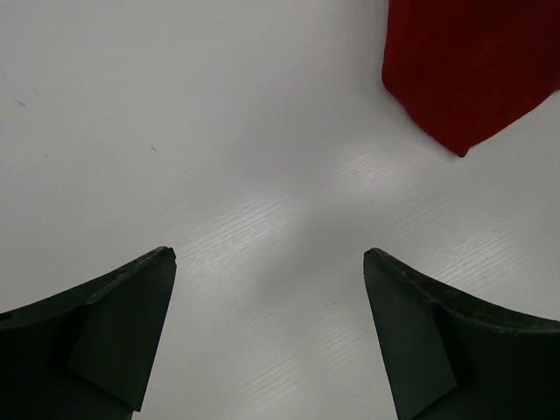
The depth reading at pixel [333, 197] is 324 mm.
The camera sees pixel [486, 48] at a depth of 319 mm.
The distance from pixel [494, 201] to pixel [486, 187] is 15 mm.
